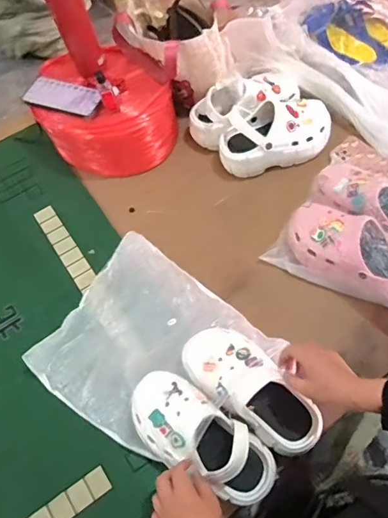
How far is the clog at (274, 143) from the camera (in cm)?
91.3
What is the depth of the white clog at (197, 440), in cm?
63.8
